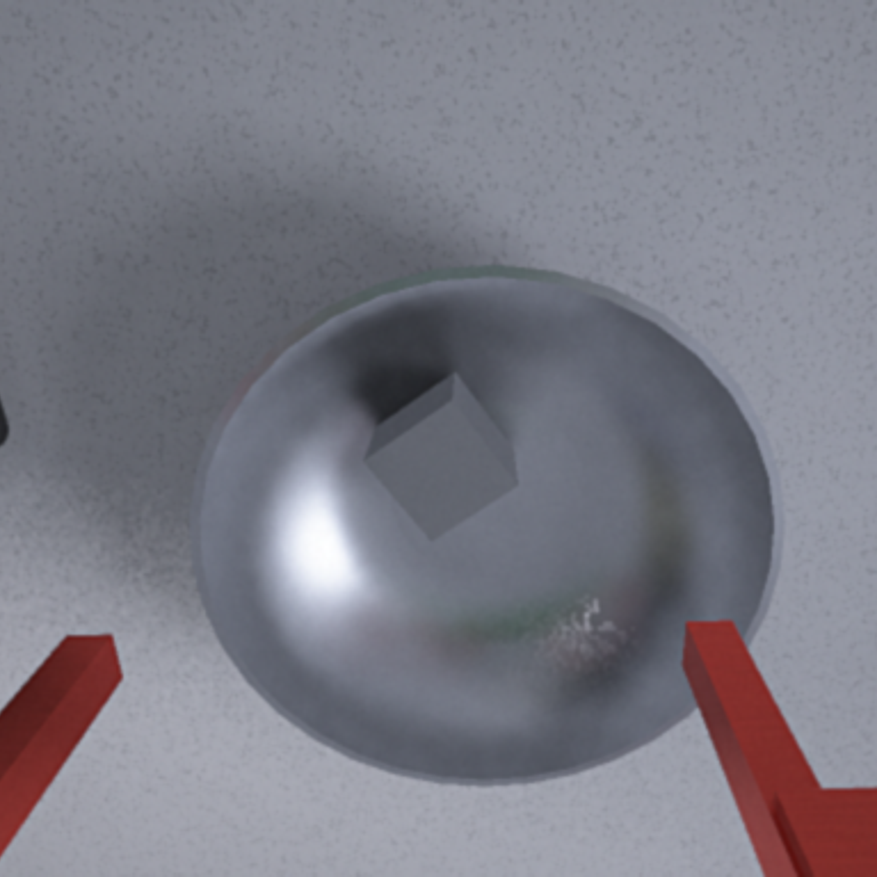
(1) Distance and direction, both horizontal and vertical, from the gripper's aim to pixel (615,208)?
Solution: The planar move that aligns the end effector with pixel (615,208) is 5.7 centimeters right and 7.4 centimeters up.
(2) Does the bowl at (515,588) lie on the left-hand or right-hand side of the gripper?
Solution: The bowl at (515,588) lies to the gripper's right.
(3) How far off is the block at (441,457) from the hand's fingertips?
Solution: From the fingertips, the distance to the block at (441,457) comes to 8.2 centimeters.
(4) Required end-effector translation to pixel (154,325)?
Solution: For the jaws to reach pixel (154,325), they need to travel 8.9 centimeters left, 3.8 centimeters up and 11.5 centimeters forward.
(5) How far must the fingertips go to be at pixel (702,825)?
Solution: The straight-line distance between the gripper tips and pixel (702,825) is 24.6 centimeters.
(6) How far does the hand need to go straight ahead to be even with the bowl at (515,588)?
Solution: The forward distance from the fingertips along the approach axis to the bowl at (515,588) is 11.1 centimeters.
